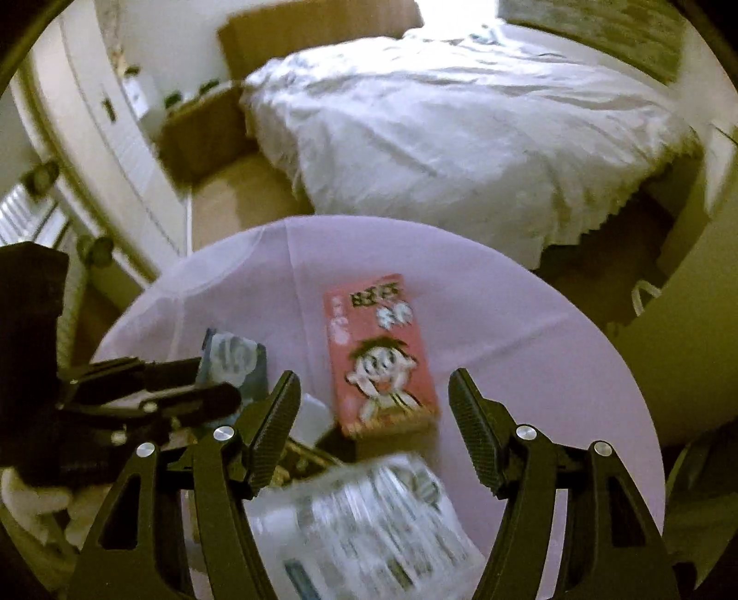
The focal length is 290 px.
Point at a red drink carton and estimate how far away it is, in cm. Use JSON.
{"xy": [385, 390], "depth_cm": 13.1}
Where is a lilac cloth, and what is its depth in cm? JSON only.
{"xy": [534, 355], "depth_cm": 16.1}
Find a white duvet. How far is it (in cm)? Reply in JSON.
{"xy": [516, 151], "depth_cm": 38.6}
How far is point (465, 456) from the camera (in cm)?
14.0
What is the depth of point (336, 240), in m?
0.228
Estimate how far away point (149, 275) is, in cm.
70.4
